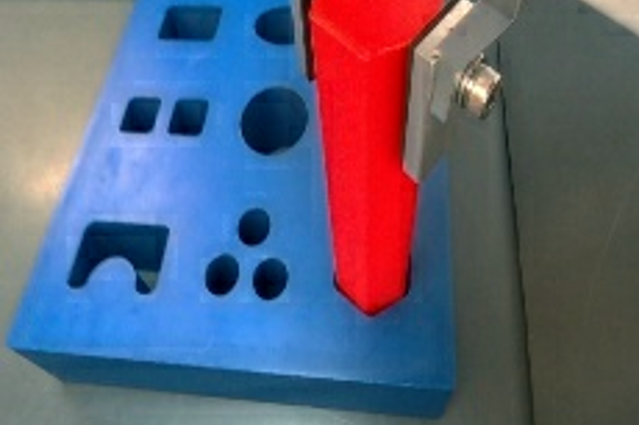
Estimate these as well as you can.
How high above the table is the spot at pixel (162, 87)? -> It's 2 inches up.
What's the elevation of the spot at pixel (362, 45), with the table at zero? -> It's 7 inches up.
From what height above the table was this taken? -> The camera is at 10 inches.
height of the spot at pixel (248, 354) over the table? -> It's 2 inches up.
